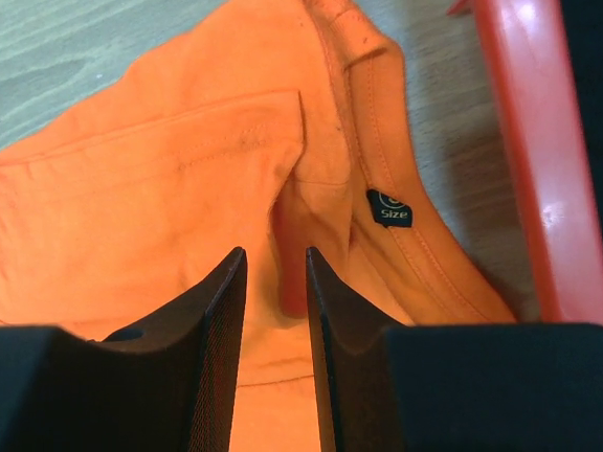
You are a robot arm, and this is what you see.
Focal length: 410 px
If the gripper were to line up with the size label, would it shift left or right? Right
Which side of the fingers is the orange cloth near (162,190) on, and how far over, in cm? Left: 4.8cm
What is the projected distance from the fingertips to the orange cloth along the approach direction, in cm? 3.6cm
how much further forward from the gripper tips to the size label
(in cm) 2.5cm
